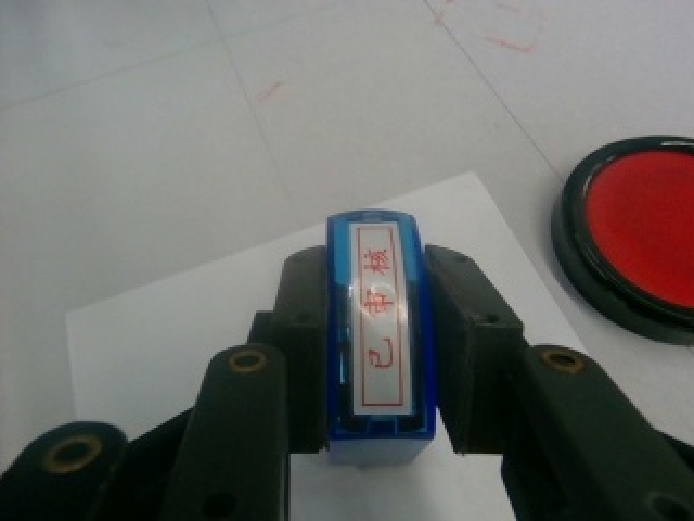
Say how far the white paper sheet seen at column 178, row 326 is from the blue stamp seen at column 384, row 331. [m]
My estimate is 0.090 metres.

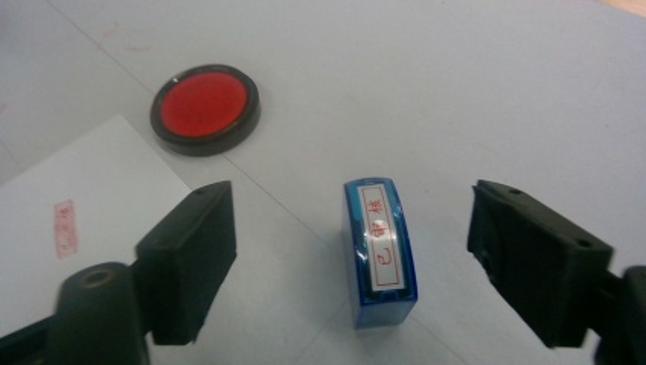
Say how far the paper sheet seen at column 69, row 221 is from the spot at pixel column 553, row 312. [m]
My estimate is 0.224 metres.

